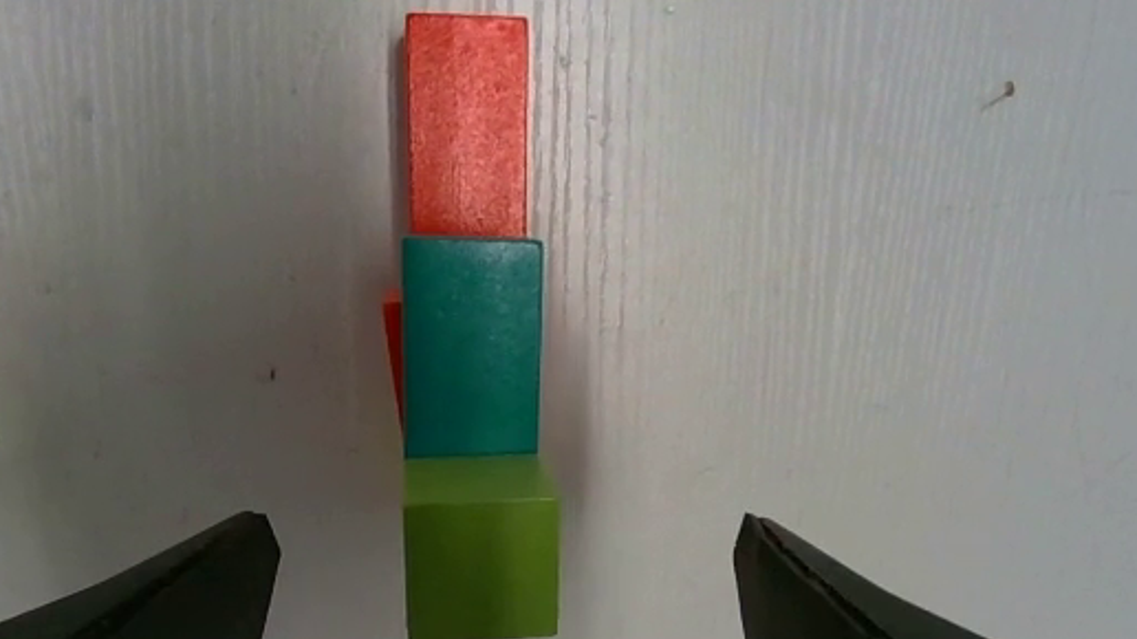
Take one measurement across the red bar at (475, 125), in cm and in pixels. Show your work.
True size ≈ 2.6 cm
Edge pixels: (404, 125), (527, 125)
Size in pixels = 527 − 404 = 123 px
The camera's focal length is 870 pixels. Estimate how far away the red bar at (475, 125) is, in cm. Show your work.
Distance = focal length × true size / size in pixels = 870 × 2.6 / 123 = 18.4 cm
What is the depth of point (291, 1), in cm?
18.9
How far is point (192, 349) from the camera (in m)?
0.21
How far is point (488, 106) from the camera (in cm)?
18.0
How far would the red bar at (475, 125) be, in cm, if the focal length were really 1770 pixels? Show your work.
Distance = focal length × true size / size in pixels = 1770 × 2.6 / 123 = 37.4 cm
